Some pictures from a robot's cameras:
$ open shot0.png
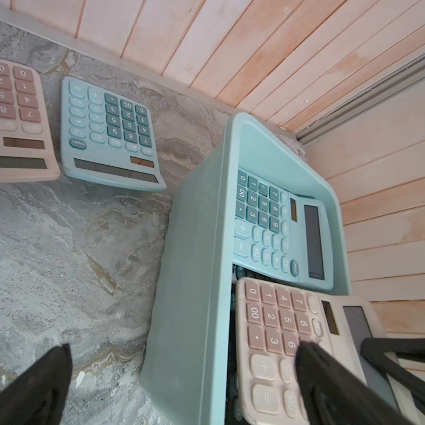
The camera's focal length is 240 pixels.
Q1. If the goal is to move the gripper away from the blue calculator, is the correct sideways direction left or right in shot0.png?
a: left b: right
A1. b

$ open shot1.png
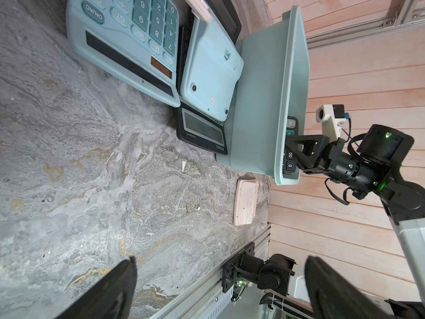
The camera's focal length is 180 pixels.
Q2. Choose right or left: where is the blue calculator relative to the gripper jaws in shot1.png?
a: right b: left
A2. b

